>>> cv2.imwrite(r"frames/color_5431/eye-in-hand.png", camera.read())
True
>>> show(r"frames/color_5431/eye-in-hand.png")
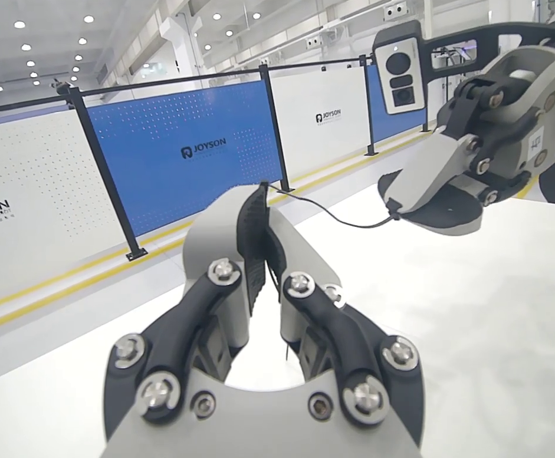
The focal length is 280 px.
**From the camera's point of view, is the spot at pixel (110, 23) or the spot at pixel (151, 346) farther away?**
The spot at pixel (110, 23)

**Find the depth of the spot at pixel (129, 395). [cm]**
Approximately 6.5cm

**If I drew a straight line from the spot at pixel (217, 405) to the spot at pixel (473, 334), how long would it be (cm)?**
Approximately 32.9cm

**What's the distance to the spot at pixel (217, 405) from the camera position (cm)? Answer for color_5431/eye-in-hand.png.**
Approximately 6.3cm

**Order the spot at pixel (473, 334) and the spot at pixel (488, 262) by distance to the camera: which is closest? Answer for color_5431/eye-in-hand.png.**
The spot at pixel (473, 334)

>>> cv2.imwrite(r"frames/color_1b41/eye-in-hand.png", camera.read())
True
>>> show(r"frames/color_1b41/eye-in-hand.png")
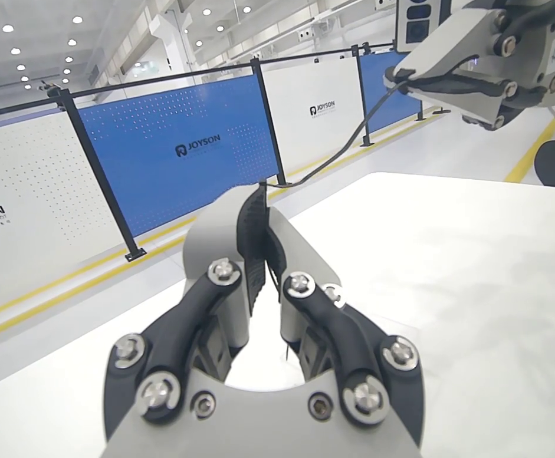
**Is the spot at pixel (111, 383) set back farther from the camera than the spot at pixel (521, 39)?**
No

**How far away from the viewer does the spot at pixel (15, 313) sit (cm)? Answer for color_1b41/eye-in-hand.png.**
Approximately 159.2cm

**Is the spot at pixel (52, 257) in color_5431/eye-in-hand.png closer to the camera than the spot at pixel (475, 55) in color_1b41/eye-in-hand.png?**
No

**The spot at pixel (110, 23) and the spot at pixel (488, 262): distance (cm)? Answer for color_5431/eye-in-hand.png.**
Approximately 668.2cm

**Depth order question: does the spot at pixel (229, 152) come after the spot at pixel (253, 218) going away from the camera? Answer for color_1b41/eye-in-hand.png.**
Yes

